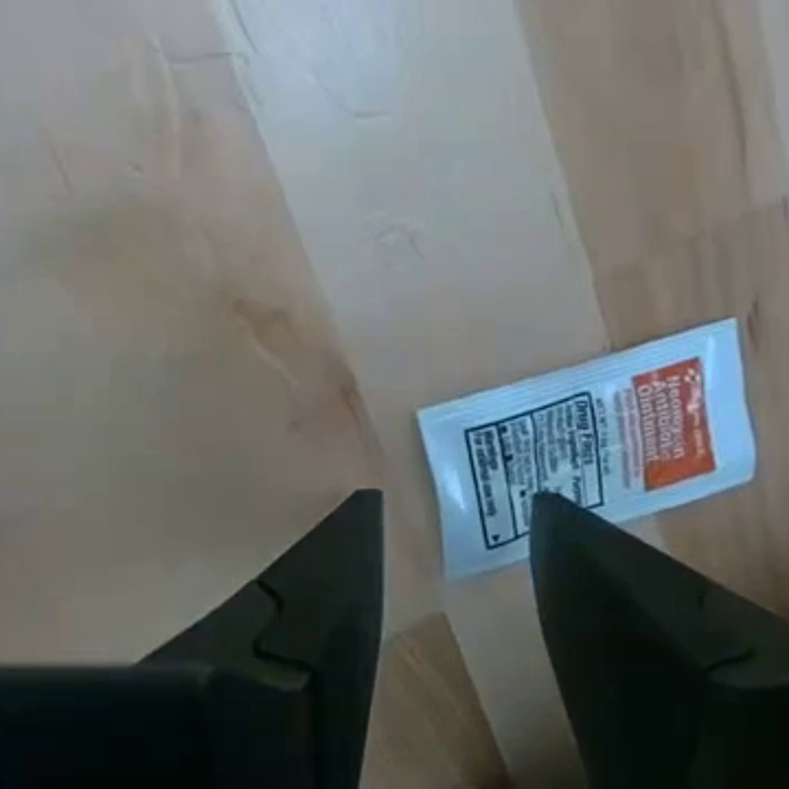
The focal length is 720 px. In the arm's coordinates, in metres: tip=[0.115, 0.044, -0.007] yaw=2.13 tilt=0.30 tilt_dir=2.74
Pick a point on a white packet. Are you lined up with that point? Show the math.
White packet: pixel (621, 435)
Going straight down, the gripper lands at: (433, 485)
Gap right in the picture ≈ 0.036 m
Gap up in the picture ≈ 0.007 m
Picture right, in the arm's axes = (cos(yaw), sin(yaw)) = (cos(2.13), sin(2.13)) = (-0.531, 0.848)
Picture up, in the arm's axes = (-sin(yaw), cos(yaw)) = (-0.848, -0.531)
Move = gap right × picture right + gap up × picture up = 0.036 × (-0.531, 0.848) + 0.007 × (-0.848, -0.531) = (-0.025, 0.027) m
Target = tip + move = (0.115, 0.044) + (-0.025, 0.027) = (0.090, 0.071) m
Distance to move = √((-0.025)² + 0.027²) = 0.037 m
Lined up (within 0.02 m)? 0.037 ≥ 0.02, so no
